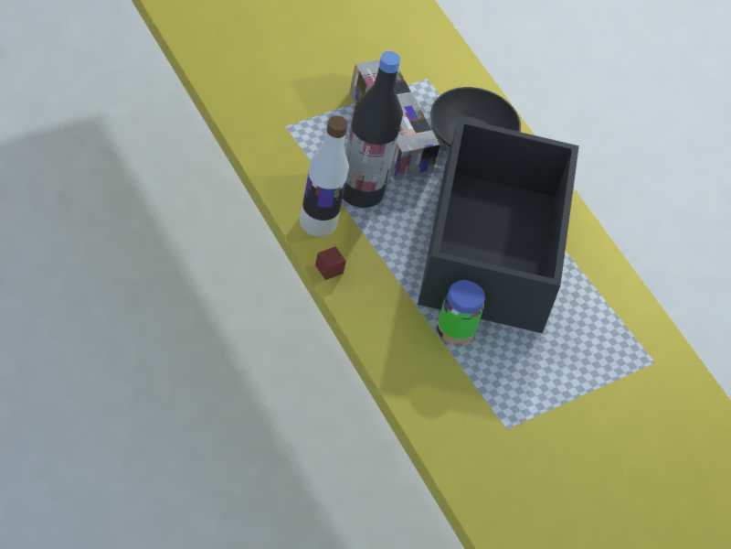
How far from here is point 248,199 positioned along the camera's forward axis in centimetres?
363.8

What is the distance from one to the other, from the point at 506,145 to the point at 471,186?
100mm

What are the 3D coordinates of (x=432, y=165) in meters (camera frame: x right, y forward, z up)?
(0.111, 2.911, 0.180)

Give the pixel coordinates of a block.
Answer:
(330, 263)

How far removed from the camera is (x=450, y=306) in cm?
265.6

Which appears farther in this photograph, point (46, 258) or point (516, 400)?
point (46, 258)

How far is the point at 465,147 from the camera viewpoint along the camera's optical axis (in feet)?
9.460

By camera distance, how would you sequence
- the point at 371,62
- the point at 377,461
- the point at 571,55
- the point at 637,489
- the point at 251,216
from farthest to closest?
the point at 571,55, the point at 251,216, the point at 377,461, the point at 371,62, the point at 637,489

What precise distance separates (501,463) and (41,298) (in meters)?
1.180

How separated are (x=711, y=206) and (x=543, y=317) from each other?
3.999ft

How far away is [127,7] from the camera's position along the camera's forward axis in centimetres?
393.7

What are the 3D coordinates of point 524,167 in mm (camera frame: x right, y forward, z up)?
(260, 2895, 175)

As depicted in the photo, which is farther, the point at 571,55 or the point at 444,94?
the point at 571,55

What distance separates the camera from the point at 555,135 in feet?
12.754

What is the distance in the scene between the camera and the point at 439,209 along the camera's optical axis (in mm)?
2733

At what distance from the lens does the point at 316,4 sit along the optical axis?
10.316ft

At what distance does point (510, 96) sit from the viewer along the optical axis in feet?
12.939

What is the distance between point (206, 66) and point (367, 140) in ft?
1.347
